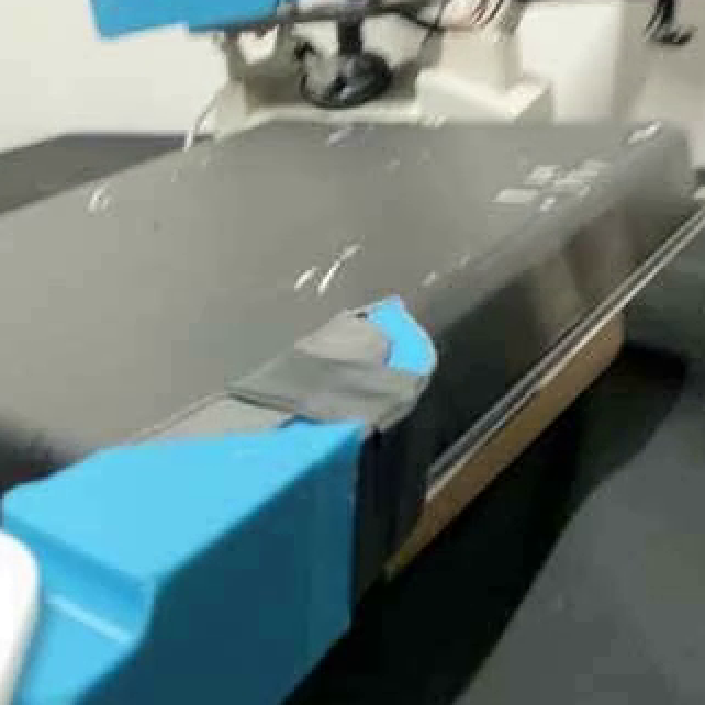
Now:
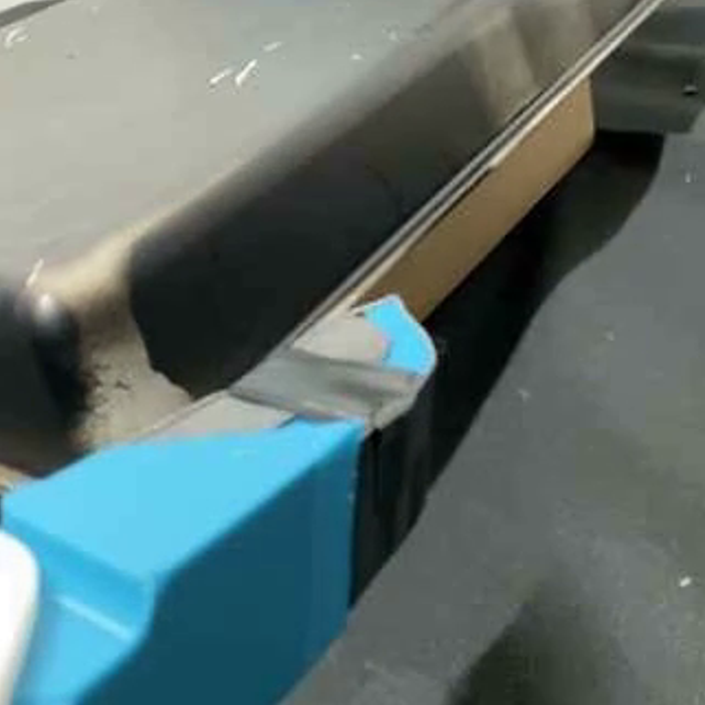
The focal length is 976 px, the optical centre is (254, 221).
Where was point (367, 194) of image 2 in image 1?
[434, 408]
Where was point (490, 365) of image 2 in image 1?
[524, 571]
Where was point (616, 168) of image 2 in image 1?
[637, 380]
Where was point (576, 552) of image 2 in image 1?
out of view
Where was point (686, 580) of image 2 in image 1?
out of view
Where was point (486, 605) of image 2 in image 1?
out of view
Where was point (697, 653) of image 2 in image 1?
out of view
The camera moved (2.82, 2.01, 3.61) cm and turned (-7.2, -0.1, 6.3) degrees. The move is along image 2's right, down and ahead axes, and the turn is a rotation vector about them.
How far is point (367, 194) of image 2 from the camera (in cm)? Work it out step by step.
Match in image 1: (434, 408)
Lens distortion: small
Corrected for the turn = (434, 408) rotated by (7.2, 0.1, -6.3) degrees = (446, 263)
Disparity in x = 446 - 367 = 79 px
Pixels from centre = 446 - 254 = 192 px
Depth = (focal length × move right - pixels from centre × move ahead) / disparity = (976 × 2.82 - 192 × 3.61) / 79 = (2752.32 - 693.12) / 79 = 2059.2 / 79 = 26.1 cm
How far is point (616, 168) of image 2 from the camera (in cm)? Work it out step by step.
Match in image 1: (637, 380)
Lens distortion: small
Corrected for the turn = (637, 380) rotated by (7.2, 0.1, -6.3) degrees = (644, 214)
Disparity in y = 214 - 168 = 46 px
Pixels from centre = 214 - 221 = -7 px
Depth = (focal length × move down - pixels from centre × move ahead) / disparity = (976 × 2.01 - (-7) × 3.61) / 46 = (1961.76 - (-25.27)) / 46 = 1987.03 / 46 = 43.2 cm
